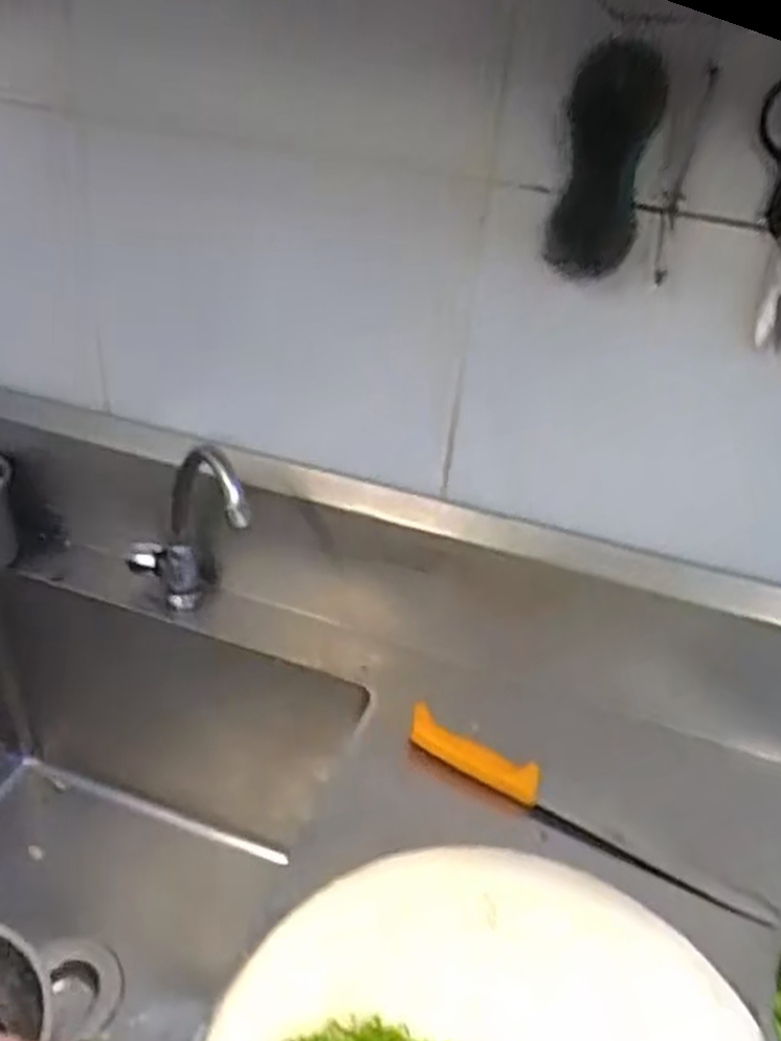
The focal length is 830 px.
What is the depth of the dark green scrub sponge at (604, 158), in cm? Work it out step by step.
Edge pixels: (631, 38), (574, 279)
True size ≈ 18.6 cm
Size in pixels = √((631 - 574)² + (279 - 38)²) = 248 px
Distance from the camera = focal length · true size / size in pixels = 830 · 18.6 / 248 = 62.3 cm
